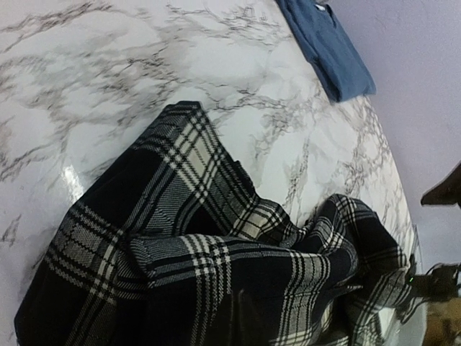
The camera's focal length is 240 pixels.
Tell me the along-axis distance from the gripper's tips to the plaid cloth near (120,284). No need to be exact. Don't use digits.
one centimetre
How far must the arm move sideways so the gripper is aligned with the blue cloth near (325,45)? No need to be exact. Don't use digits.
sixteen centimetres right
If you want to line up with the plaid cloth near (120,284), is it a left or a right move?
left
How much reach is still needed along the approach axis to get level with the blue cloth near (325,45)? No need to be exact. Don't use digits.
thirty-eight centimetres
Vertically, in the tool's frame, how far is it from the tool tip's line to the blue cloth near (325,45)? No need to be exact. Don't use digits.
fifteen centimetres up
